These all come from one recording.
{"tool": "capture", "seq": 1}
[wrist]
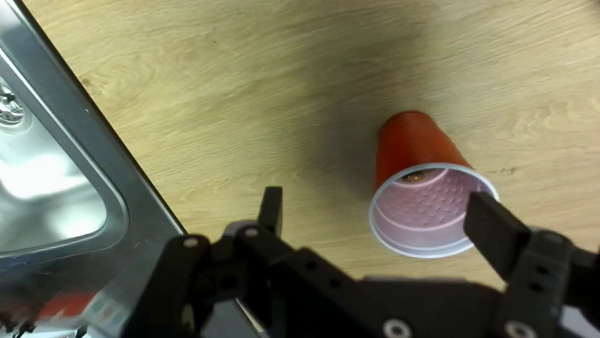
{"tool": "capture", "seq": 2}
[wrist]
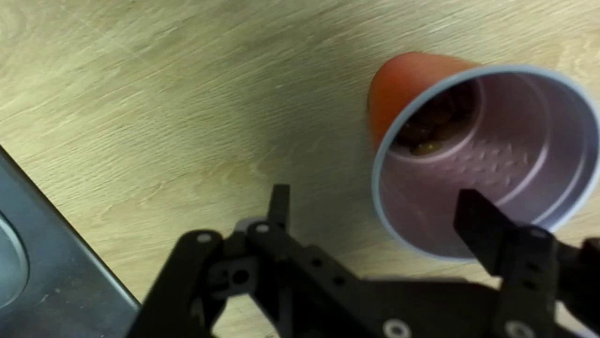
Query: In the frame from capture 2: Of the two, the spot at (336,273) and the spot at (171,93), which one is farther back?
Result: the spot at (171,93)
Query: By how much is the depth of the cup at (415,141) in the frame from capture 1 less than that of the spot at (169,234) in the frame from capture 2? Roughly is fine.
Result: 48 millimetres
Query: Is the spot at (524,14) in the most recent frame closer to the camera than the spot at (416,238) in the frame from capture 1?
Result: yes
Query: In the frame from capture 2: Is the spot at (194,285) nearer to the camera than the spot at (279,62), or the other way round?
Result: the spot at (194,285)
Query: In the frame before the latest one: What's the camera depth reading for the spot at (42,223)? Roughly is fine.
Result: approximately 540 millimetres
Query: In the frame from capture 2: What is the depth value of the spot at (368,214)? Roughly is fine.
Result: approximately 310 millimetres
